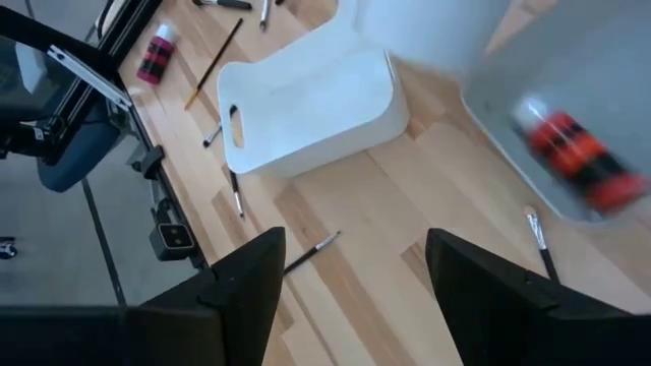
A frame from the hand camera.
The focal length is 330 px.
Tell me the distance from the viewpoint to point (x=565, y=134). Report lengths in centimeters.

around 25.8 centimeters

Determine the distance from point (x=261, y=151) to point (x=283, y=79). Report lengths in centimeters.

around 9.8 centimeters

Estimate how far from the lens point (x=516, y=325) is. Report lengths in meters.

around 0.064 meters

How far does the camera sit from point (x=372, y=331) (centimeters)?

around 33.8 centimeters

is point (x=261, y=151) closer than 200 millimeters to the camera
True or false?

false

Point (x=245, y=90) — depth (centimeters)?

around 40.8 centimeters

